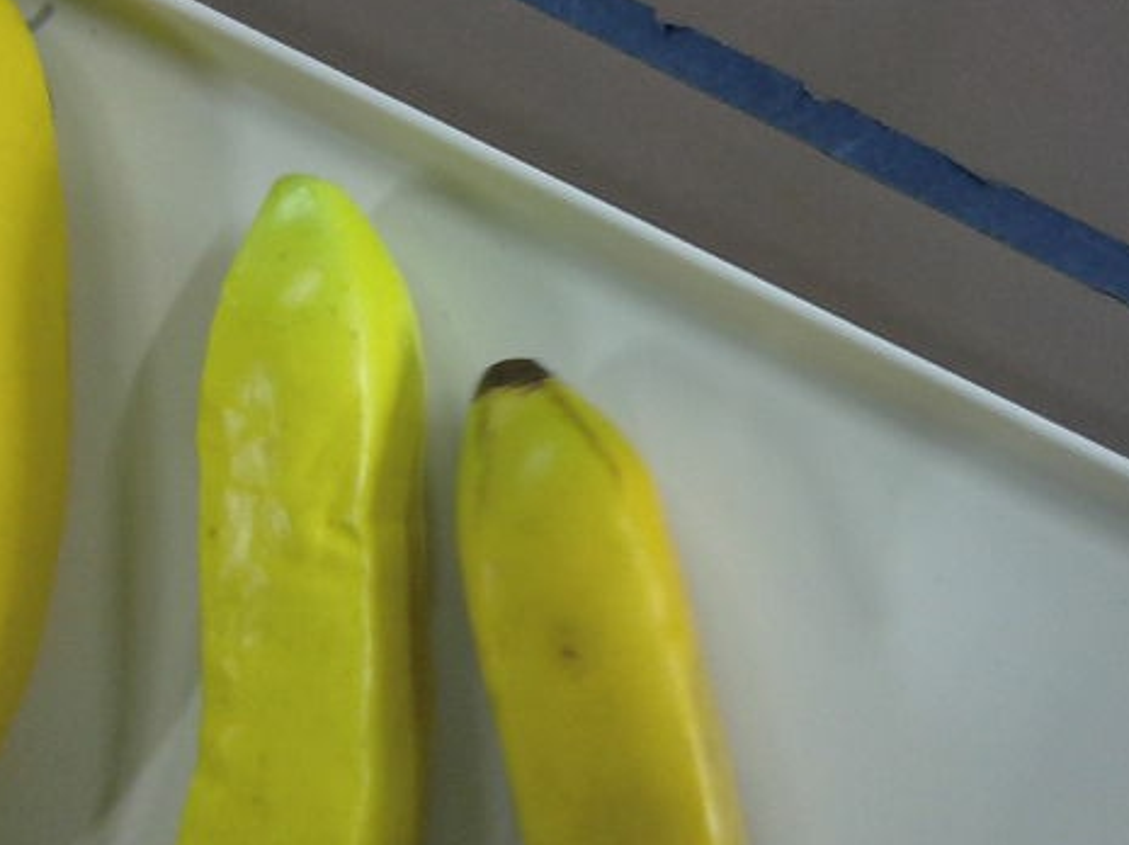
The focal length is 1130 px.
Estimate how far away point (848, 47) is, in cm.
20.8
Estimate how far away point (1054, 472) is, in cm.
19.4
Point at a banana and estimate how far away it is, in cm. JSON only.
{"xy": [574, 591], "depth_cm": 16.8}
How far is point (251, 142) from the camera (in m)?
0.21
